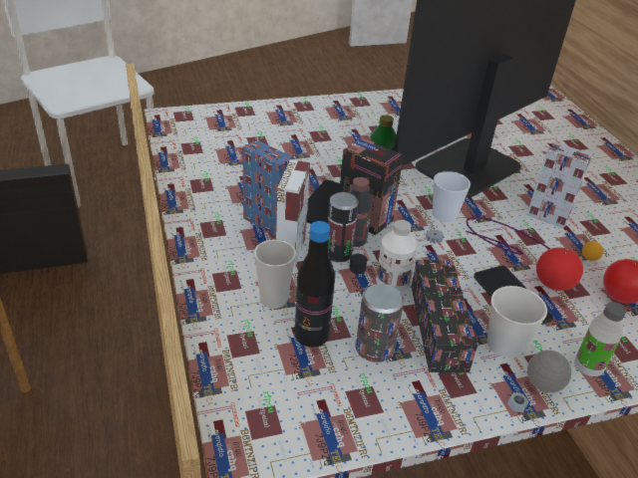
> Is the breadth of the can at (379, 323) smaller than 6 inches?
(A) Yes
(B) No
A
> The cup at (448, 199) width?
(A) 9.0 inches
(B) 4.8 inches
(C) 2.5 inches
C
> What's the range from the camera to the bottle at (600, 341)?
(A) 20.2 inches
(B) 41.2 inches
B
> real length of the can at (379, 323)?
(A) 5.2 inches
(B) 1.8 inches
(C) 3.0 inches
A
